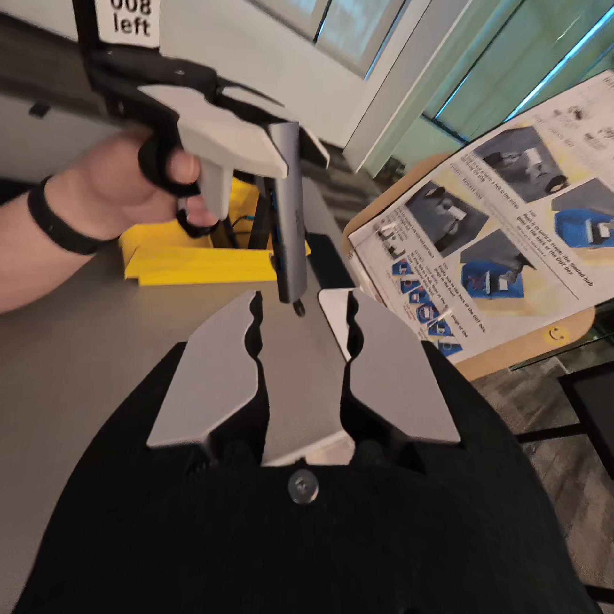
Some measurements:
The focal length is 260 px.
Is the camera more than 1.1 m away from the point at (376,12)? (Y/N)
Y
Say whether the point at (329,22) is located less than 1 m from the camera that shot this. (Y/N)
N
How far apart, point to point, are the point at (281,266) and the point at (258,3) (m)? Tell me briefly.
Straight line: 3.1 m.
Camera-to-point at (258,3) range (m)? Tell me briefly.
Maybe 2.1 m.
Range to the point at (459,141) (m)? Answer in a sentence.
It's 4.1 m away.
